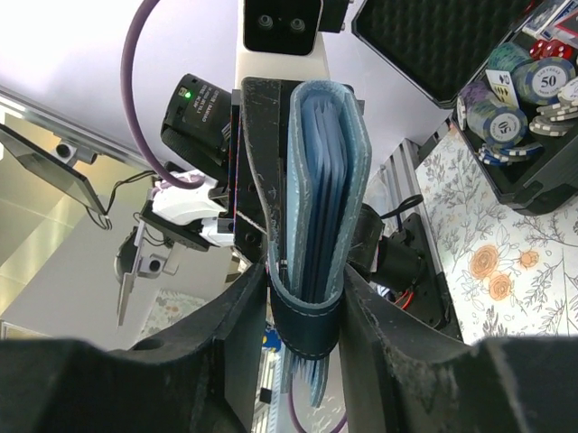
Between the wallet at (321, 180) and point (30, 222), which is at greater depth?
point (30, 222)
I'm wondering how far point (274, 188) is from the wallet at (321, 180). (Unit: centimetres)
8.5 cm
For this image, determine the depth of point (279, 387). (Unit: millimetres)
780 mm
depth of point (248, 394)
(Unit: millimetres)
96 mm
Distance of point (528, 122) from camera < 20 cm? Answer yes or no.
no
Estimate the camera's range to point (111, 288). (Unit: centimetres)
222.7 cm
